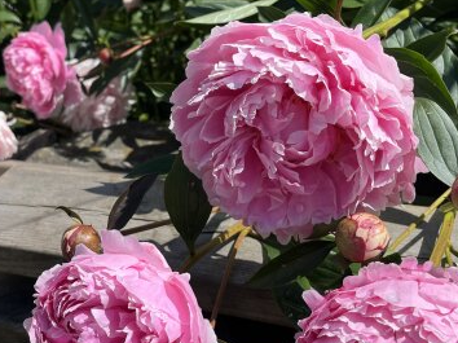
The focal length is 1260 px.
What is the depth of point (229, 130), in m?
0.74
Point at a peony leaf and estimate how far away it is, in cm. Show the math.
Location: (185, 202)
Edges: (176, 155), (193, 251)
Size in pixels = sqrt((193 - 176)^2 + (251 - 155)^2) = 97 px
Real size: about 6.7 cm
Distance = focal length * real size / size in pixels = 1260 * 6.7 / 97 = 87.0 cm
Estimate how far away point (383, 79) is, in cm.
73.2
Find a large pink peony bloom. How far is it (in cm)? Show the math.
Location: (295, 123)
Edges: (174, 92), (414, 154)
Size in pixels = sqrt((414 - 174)^2 + (154 - 92)^2) = 248 px
Real size: about 14.5 cm
Distance = focal length * real size / size in pixels = 1260 * 14.5 / 248 = 73.7 cm
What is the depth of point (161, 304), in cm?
76.1
